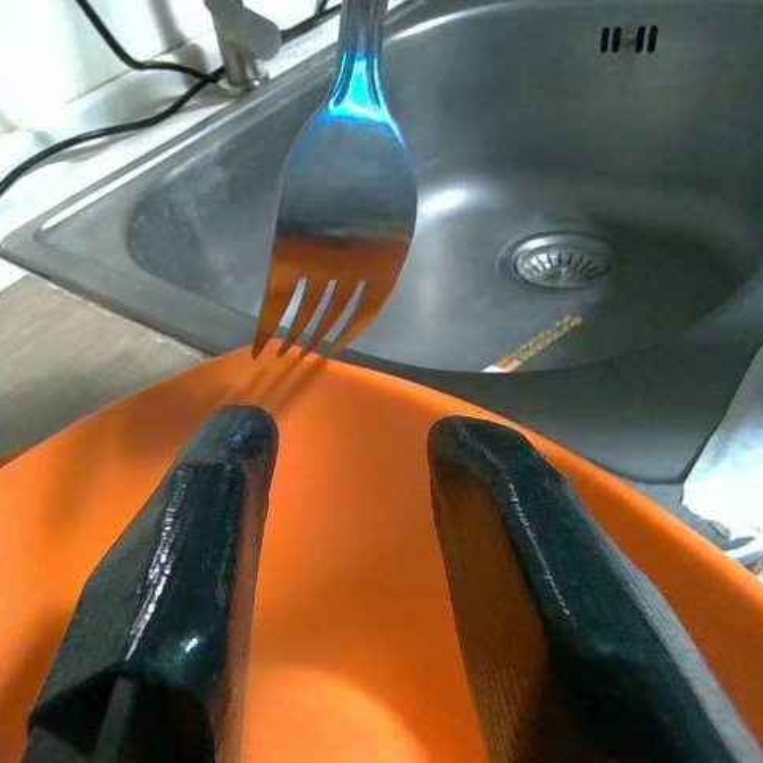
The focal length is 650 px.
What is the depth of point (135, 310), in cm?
32.5
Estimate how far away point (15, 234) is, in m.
0.420
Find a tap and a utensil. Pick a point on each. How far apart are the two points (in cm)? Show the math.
Tap: at (248, 38), depth ≈ 49.4 cm
Utensil: at (347, 202), depth ≈ 13.2 cm
Offset in the image plane ≈ 23.4 cm
Depth offset = 49.4 − 13.2 = 36.2 cm
Distance = √(offset in the image plane² + depth offset²) = √(23.4² + 36.2²) = 43.1 cm
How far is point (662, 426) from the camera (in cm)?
20.6
